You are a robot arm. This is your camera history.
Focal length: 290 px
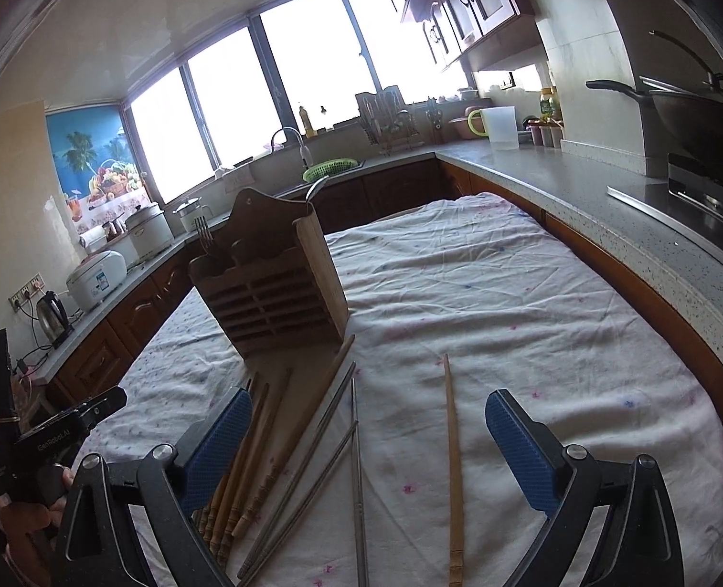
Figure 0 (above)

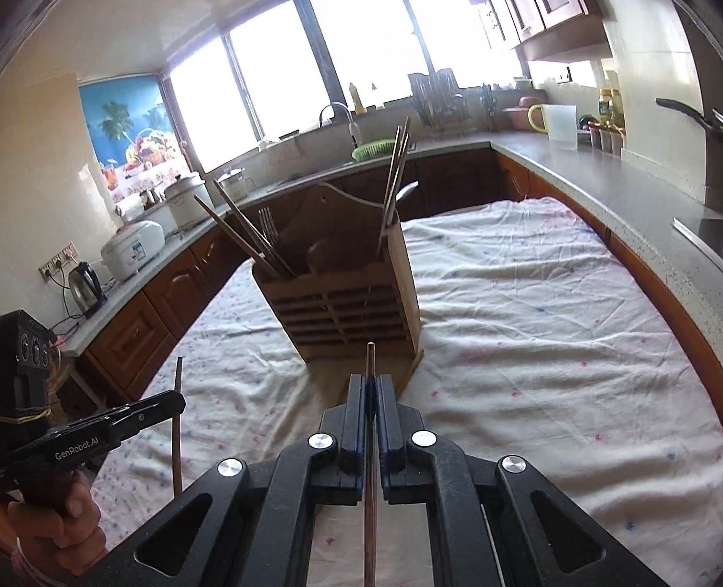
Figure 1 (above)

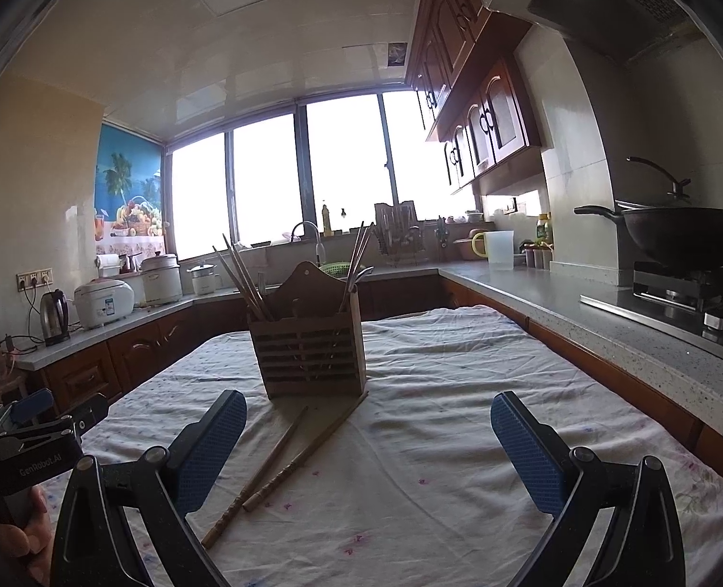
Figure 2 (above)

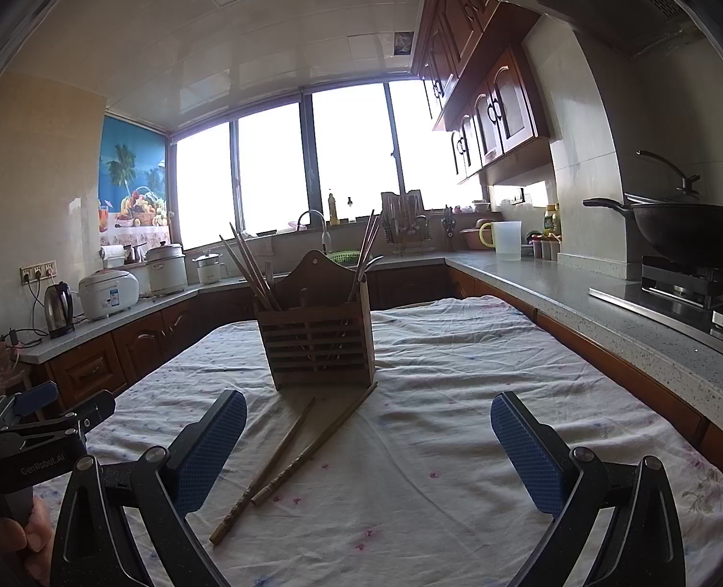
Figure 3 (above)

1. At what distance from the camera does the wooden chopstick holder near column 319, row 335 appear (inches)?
approximately 14.8 in
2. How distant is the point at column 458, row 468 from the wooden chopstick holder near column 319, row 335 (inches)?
approximately 9.3 in
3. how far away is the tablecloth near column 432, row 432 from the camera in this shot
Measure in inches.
approximately 10.5 in
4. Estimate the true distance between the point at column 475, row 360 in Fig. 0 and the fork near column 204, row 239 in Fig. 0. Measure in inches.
approximately 13.1 in
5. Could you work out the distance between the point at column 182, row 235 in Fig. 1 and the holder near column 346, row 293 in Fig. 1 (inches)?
approximately 60.3 in
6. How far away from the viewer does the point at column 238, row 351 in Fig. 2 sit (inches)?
approximately 24.9 in
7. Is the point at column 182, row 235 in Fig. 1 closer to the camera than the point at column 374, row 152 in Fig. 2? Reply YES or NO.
YES
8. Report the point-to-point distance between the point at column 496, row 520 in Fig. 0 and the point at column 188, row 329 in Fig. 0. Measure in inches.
approximately 21.8 in
